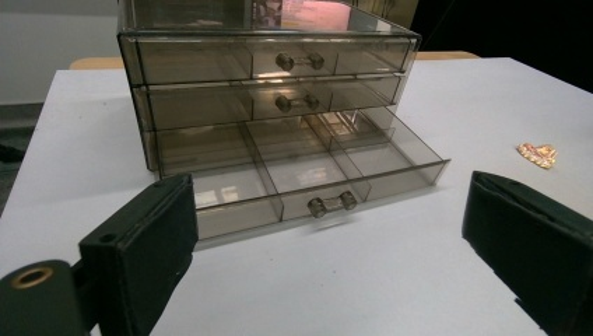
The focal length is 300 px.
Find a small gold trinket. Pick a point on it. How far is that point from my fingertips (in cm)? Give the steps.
Where the fingertips would meet: at (324, 185), depth: about 11.2 cm
Small gold trinket: at (540, 154), depth: about 32.6 cm
Forward = object depth - fingertip depth = 32.6 - 11.2 = 21.4 cm
Right of the fingertips: about 25.6 cm
Down from the fingertips: about -2.0 cm
Total distance = sqrt(forward^2 + right^2 + down^2) = sqrt(21.4^2 + 25.6^2 + (-2.0)^2) = 33.4 cm
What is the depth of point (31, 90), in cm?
103.9
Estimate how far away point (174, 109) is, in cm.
21.0
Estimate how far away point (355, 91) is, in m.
0.269
